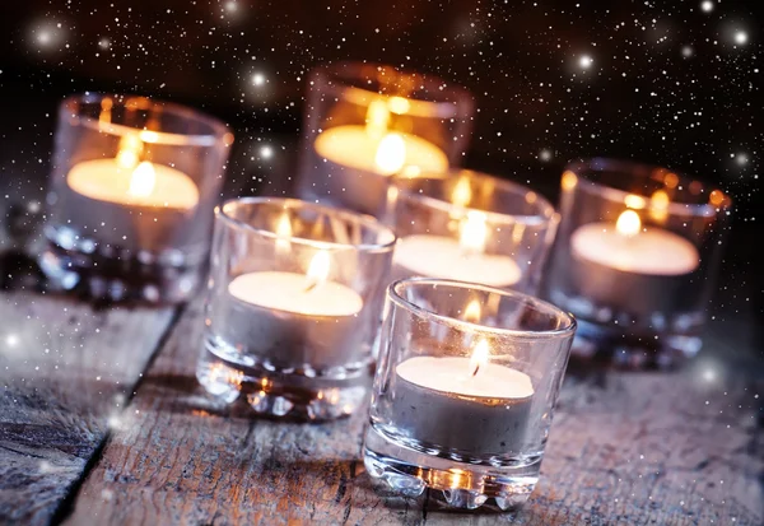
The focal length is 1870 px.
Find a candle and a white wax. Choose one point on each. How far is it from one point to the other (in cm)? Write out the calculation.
Candle: pixel (293, 317), depth ≈ 55.4 cm
White wax: pixel (464, 378), depth ≈ 51.5 cm
Gap across the image ≈ 5.1 cm
Depth gap = 55.4 − 51.5 = 3.9 cm
Total distance = √(gap across the image² + depth gap²) = √(5.1² + 3.9²) = 6.4 cm
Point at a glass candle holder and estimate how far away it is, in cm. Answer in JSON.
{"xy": [464, 390], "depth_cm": 51.0}
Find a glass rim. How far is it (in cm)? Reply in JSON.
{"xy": [476, 326], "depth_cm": 51.0}
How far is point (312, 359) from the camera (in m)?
0.56
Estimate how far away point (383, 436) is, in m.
0.52
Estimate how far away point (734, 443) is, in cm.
61.7
